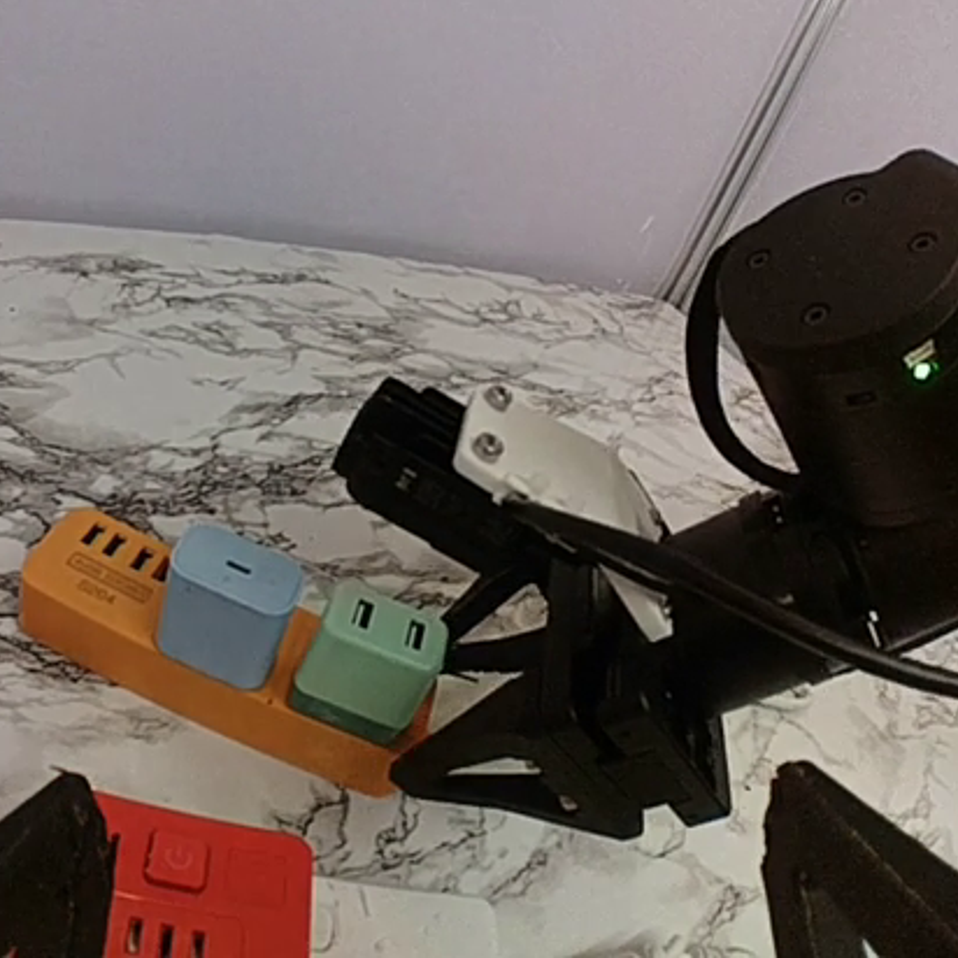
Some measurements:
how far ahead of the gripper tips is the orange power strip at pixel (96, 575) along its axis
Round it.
approximately 16 cm

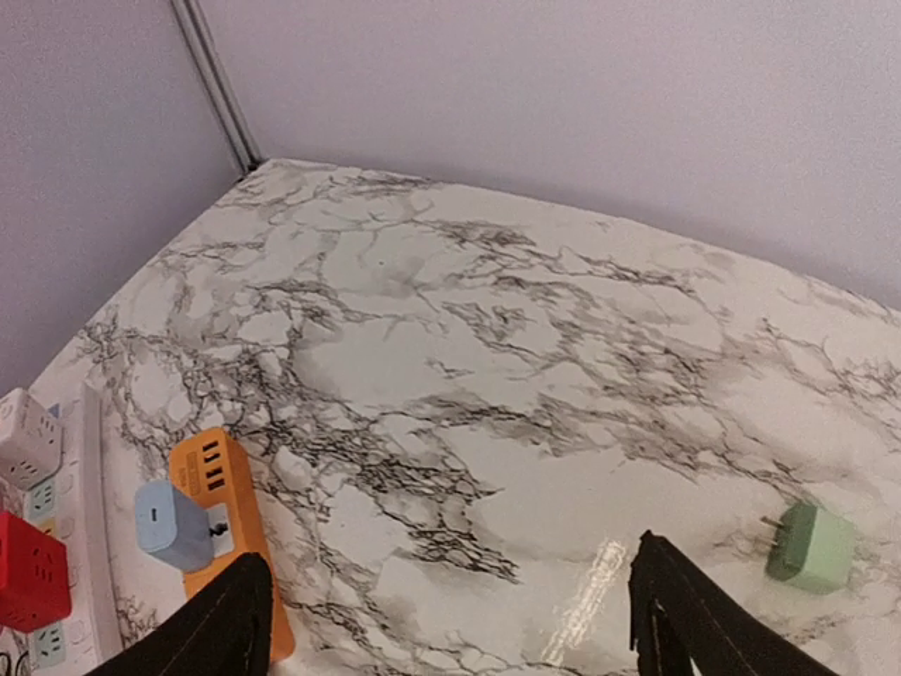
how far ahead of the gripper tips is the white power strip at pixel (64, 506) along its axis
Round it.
approximately 14 cm

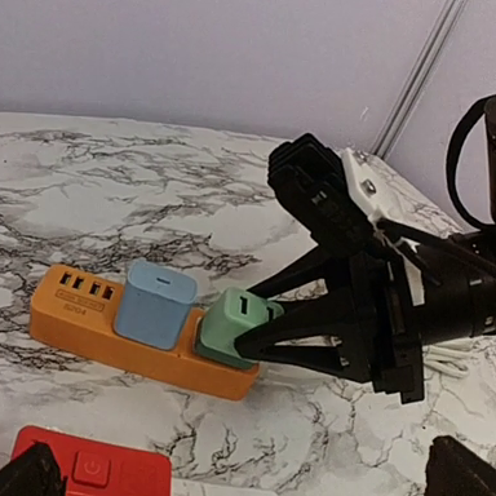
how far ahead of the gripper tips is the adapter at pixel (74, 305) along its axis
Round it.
approximately 17 cm

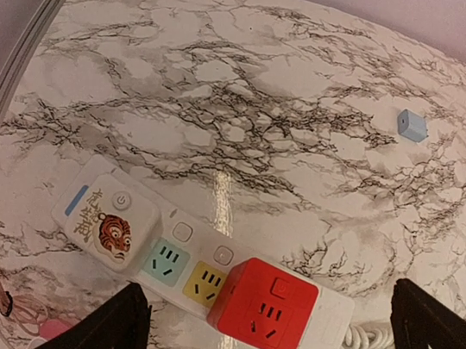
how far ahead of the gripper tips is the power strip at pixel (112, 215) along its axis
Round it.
approximately 8 cm

